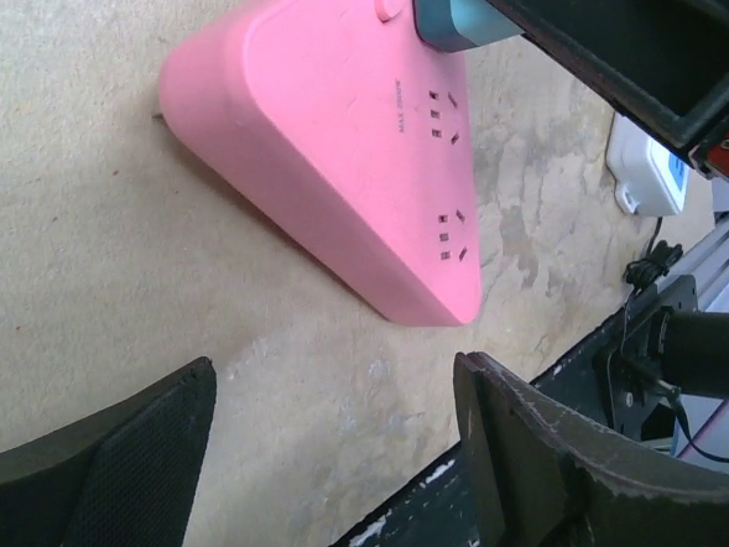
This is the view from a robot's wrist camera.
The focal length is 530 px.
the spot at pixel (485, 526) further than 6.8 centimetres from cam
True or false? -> true
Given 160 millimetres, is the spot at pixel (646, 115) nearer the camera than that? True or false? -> true
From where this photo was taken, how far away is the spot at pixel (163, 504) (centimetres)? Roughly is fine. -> ~11 centimetres
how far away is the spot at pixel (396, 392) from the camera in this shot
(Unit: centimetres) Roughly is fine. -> ~22 centimetres
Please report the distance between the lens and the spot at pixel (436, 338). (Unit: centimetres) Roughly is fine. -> ~23 centimetres
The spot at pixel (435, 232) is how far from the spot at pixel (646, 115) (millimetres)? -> ~74 millimetres
